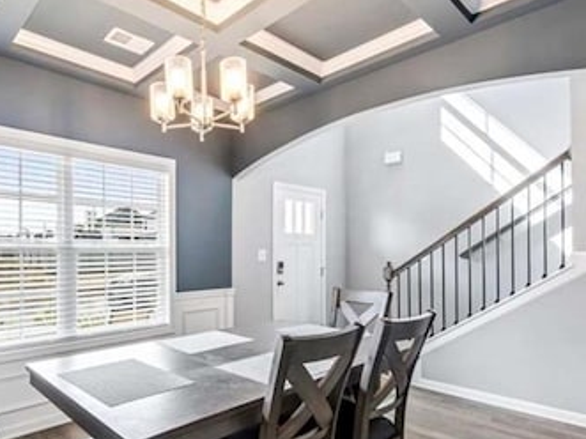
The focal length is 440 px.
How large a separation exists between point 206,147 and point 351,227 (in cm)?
282

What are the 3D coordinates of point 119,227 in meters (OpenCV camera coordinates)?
(-1.48, 0.07, 3.47)

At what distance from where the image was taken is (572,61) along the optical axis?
2697 mm

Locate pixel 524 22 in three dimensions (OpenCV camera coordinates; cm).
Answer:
(127, -111, 286)

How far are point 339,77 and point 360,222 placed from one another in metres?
3.03

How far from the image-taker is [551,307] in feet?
12.5

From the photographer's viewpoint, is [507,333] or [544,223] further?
[544,223]

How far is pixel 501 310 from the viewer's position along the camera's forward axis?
400 cm

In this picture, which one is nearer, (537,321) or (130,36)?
(130,36)

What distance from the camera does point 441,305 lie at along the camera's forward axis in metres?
5.53

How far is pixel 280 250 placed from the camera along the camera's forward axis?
532 centimetres

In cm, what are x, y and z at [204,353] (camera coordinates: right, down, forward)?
(-47, 69, 215)

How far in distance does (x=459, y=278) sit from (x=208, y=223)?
305cm

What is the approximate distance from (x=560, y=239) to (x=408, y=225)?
155cm

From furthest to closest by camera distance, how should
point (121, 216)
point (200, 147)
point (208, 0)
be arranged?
point (200, 147)
point (121, 216)
point (208, 0)

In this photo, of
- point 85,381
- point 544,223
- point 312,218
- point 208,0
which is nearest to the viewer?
point 85,381

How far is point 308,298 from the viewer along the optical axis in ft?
18.8

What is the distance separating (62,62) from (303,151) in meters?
3.31

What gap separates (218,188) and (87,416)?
318cm

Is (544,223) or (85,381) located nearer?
(85,381)

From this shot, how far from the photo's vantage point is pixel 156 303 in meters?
3.73

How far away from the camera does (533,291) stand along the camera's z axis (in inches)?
153

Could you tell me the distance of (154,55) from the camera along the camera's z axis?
3.12 metres
